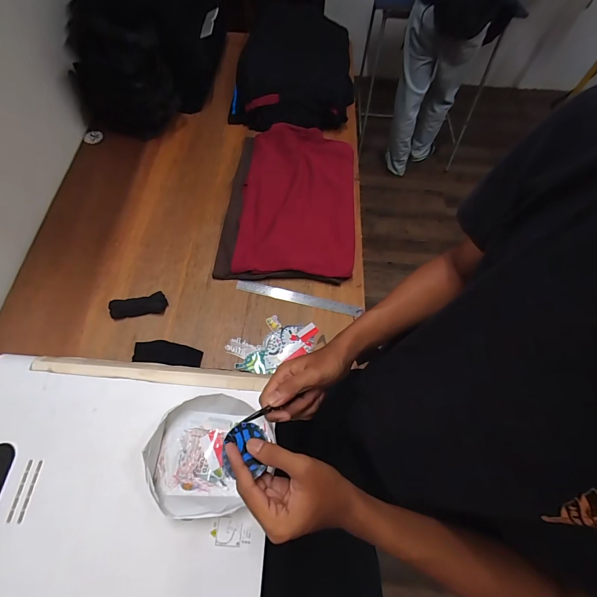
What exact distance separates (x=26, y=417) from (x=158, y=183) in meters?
0.678

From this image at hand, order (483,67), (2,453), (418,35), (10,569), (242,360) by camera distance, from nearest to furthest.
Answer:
(10,569)
(2,453)
(242,360)
(418,35)
(483,67)

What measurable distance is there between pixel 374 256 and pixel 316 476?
1.625 m

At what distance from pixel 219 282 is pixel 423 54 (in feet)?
5.044

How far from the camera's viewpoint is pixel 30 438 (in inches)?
20.38

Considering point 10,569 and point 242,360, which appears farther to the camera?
point 242,360

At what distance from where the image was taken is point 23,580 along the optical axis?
1.464ft

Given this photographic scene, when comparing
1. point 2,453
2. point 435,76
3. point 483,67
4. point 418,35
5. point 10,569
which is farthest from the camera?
point 483,67

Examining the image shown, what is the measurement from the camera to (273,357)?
2.507 feet

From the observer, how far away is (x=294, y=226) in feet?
2.951

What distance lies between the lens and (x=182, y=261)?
866 mm

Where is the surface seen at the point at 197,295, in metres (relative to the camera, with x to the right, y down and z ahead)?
(-0.260, -0.008, 0.825)

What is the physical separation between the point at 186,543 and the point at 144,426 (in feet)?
0.611

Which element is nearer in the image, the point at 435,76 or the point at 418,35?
the point at 418,35

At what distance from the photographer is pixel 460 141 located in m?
2.148

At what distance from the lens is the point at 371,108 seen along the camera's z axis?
2.190 metres

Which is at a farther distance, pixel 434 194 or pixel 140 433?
pixel 434 194

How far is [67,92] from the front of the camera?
98.9 centimetres

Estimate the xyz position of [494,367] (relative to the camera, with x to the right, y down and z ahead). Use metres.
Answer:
(0.259, 0.091, 0.427)

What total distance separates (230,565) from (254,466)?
9.74 inches

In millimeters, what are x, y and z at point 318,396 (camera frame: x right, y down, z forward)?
(25, 127, 416)

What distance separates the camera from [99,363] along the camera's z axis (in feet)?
1.918

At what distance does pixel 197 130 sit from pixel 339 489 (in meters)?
1.153
